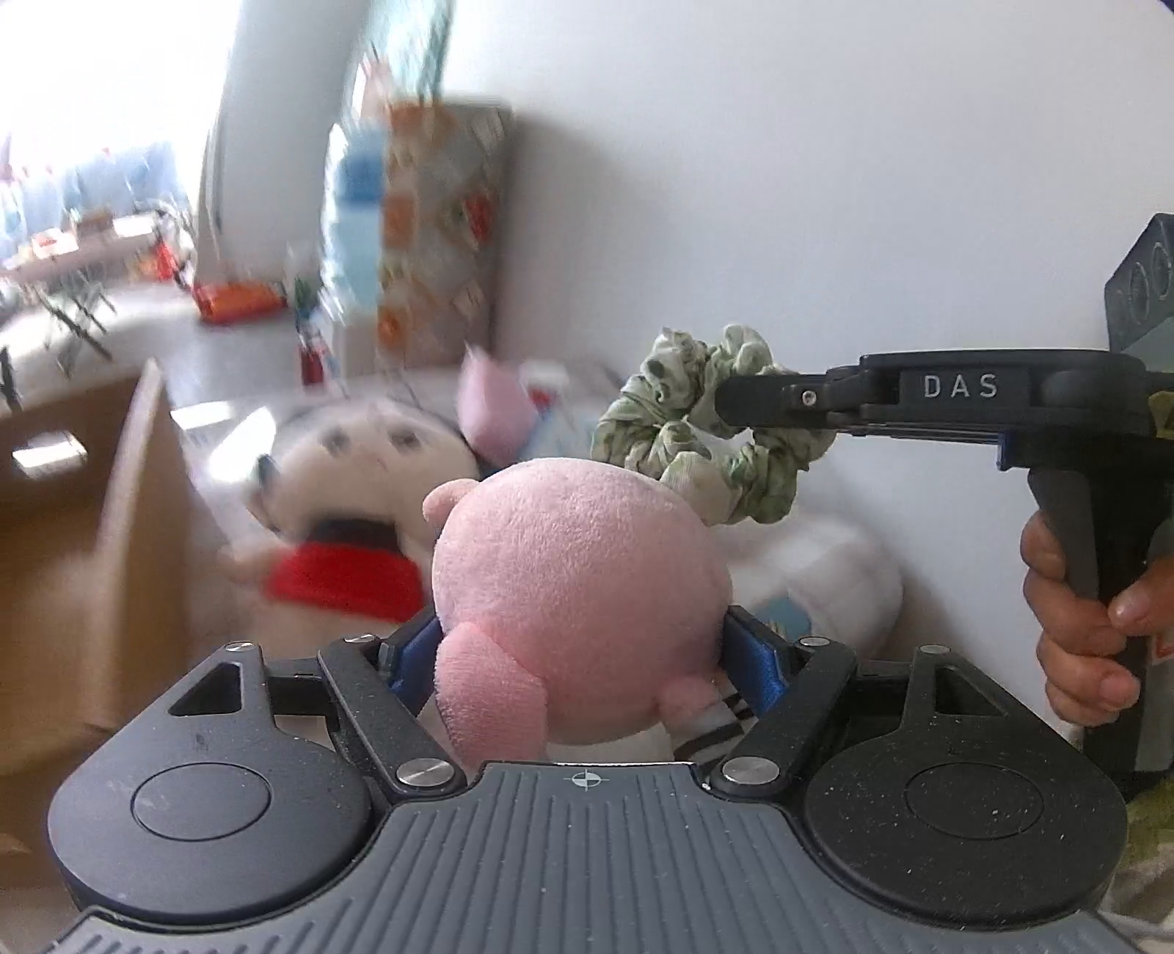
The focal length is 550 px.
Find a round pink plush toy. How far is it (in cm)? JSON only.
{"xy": [580, 580], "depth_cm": 11.2}
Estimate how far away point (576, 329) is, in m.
0.748
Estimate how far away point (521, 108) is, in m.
0.755
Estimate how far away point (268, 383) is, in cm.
144.3
